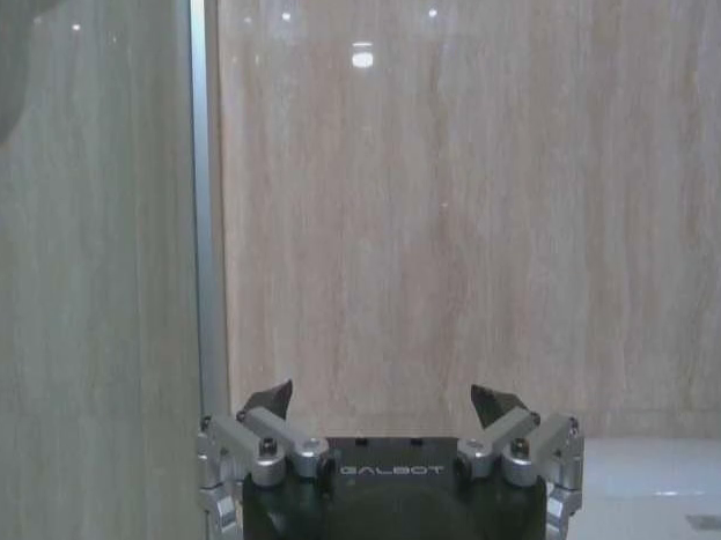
the point at (131, 209) distance to camera (inches): 24
depth of the point at (164, 64) (inches): 24
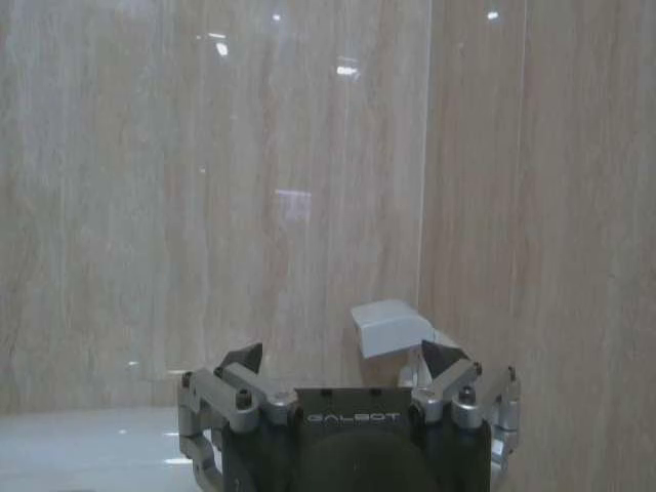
the point at (294, 21) distance to camera (inches): 22
depth of the point at (182, 126) (inches): 21
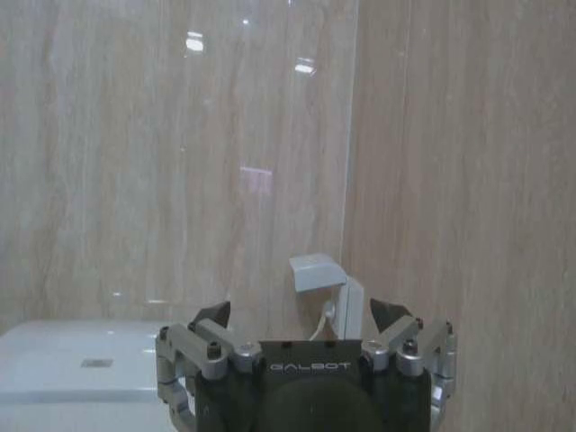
the point at (319, 235) distance to camera (inches): 28
depth of the point at (404, 392) (inches): 5
